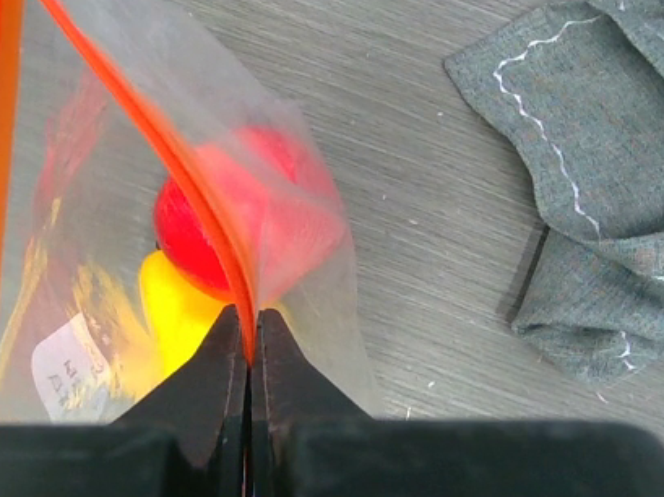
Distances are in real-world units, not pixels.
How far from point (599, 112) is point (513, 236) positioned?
0.083m

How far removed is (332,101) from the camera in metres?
0.369

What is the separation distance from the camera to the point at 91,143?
347mm

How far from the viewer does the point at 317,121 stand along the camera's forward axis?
1.205ft

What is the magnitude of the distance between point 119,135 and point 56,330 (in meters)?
0.114

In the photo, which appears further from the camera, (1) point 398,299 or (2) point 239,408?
(1) point 398,299

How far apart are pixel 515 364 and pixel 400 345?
0.216ft

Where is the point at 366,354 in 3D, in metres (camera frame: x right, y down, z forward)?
(0.018, 0.060, 0.363)

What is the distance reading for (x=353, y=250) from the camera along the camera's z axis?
1.200ft

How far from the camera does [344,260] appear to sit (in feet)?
1.197

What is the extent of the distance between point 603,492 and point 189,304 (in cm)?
27.1

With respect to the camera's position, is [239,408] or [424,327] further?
[424,327]

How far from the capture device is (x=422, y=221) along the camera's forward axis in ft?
1.217

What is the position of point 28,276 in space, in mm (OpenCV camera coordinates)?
(-169, 16, 339)

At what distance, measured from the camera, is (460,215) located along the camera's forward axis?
1.225ft

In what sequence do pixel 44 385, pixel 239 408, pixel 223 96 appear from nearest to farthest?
pixel 239 408, pixel 44 385, pixel 223 96

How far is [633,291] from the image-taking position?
349mm

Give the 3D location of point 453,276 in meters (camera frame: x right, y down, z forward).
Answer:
(0.068, 0.016, 0.371)

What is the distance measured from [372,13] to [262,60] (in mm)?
70

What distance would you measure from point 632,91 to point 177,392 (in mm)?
353

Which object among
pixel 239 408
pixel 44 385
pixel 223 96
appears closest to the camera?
pixel 239 408

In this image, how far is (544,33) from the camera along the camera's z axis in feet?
1.244

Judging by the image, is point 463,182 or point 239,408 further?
point 463,182
